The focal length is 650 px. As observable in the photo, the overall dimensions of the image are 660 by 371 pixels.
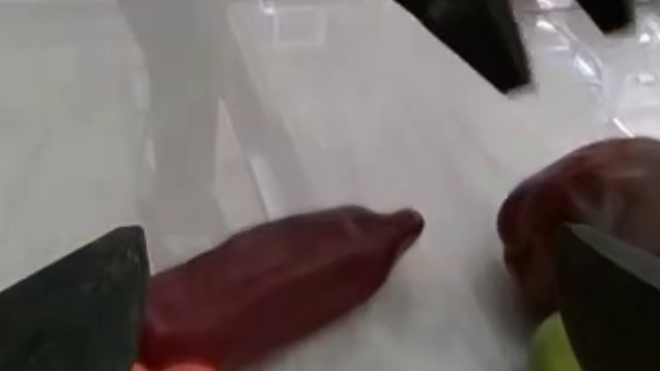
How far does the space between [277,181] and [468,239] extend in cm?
9.2

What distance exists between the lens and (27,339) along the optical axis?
6.7 centimetres

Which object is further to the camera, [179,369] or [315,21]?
[315,21]

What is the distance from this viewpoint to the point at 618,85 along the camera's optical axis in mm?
411

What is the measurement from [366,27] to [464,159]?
13.3cm

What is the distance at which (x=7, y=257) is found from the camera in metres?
0.26

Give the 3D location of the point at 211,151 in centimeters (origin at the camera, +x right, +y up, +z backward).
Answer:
(-5.9, 1.7, -32.0)

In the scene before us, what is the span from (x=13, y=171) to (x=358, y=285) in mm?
170

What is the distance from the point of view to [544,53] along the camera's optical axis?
0.43m

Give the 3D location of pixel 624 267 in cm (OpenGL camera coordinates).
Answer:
(3.9, -1.1, -9.0)

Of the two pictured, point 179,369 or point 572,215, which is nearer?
point 179,369

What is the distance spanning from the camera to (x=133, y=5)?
41.3cm

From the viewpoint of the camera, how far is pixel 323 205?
30.4 cm

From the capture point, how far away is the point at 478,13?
203mm

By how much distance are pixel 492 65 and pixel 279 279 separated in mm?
103

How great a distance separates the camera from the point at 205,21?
1.336ft

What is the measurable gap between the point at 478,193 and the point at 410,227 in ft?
0.24

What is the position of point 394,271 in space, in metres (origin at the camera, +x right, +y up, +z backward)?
(0.027, -0.036, -0.280)

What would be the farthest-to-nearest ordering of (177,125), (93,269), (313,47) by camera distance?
(313,47) > (177,125) > (93,269)

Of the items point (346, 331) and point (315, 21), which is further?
point (315, 21)

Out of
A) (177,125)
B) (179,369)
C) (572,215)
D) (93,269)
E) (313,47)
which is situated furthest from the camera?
(313,47)

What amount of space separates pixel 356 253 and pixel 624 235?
9.5 centimetres

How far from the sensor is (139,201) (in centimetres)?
29.0
